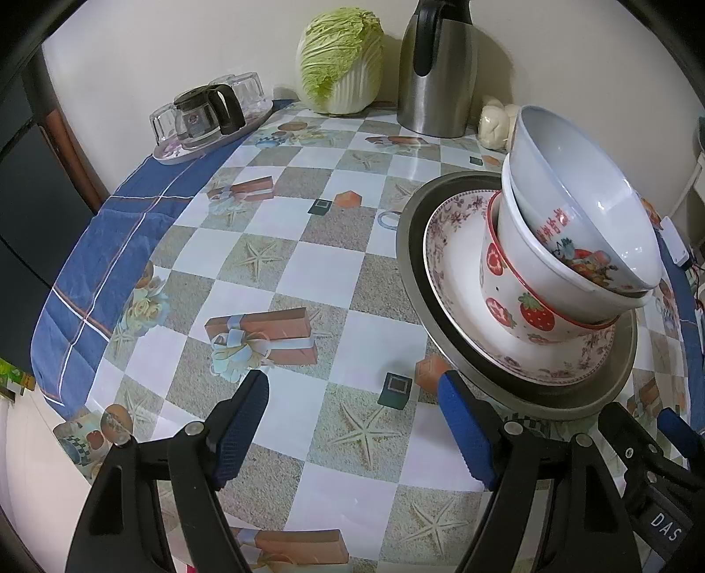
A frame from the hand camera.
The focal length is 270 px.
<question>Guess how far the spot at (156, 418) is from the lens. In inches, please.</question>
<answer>about 6.8 in</answer>
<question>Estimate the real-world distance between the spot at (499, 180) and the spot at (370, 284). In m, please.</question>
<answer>about 0.171 m</answer>
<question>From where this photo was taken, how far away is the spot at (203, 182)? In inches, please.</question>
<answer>about 12.6 in</answer>
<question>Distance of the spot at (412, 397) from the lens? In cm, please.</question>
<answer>about 18.3 cm</answer>
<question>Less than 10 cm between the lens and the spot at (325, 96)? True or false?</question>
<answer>false</answer>
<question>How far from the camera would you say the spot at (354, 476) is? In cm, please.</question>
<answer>about 15.8 cm</answer>
